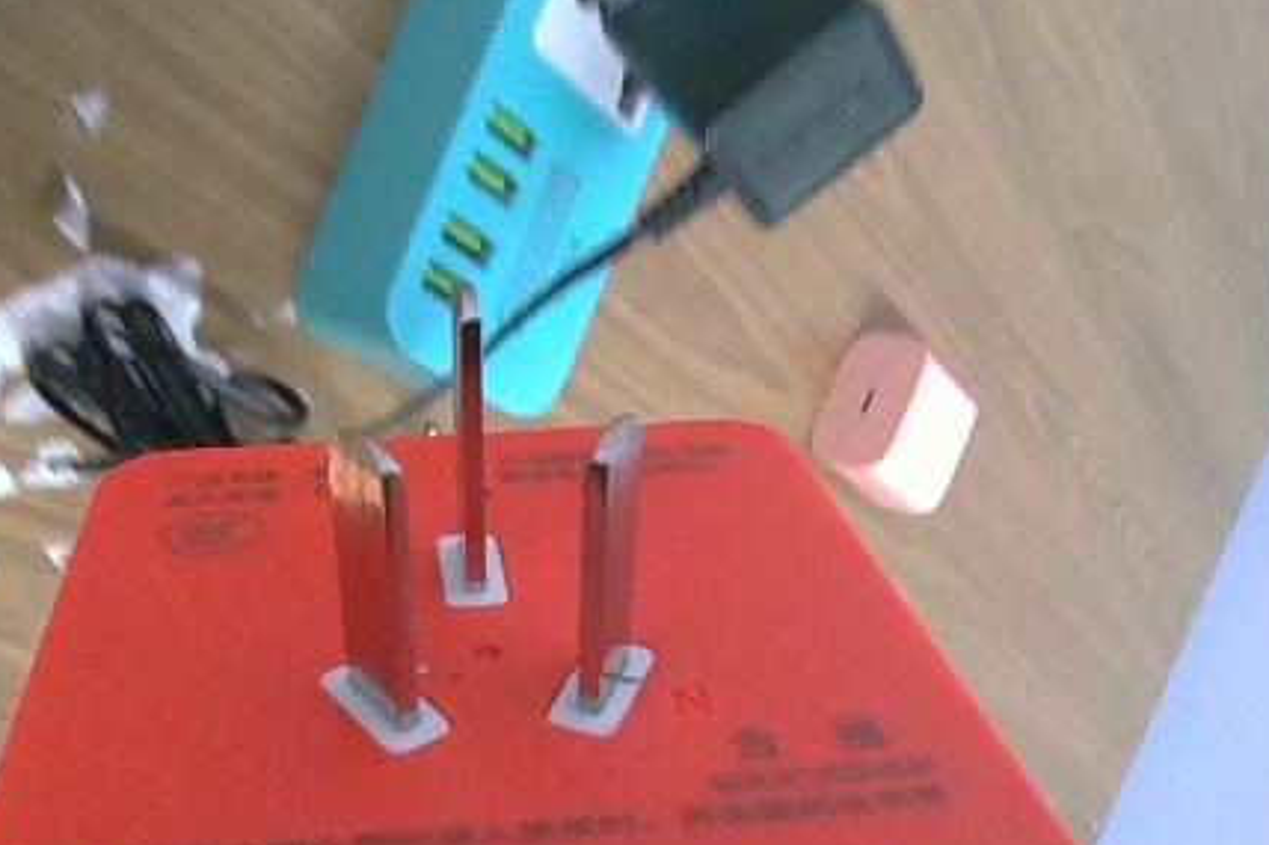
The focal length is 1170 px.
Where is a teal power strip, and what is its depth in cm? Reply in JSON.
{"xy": [499, 155], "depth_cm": 21.3}
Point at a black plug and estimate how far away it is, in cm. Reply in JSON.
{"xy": [778, 63], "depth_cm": 18.4}
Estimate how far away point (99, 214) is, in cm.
19.9
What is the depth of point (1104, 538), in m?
0.534
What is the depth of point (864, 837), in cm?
6.3
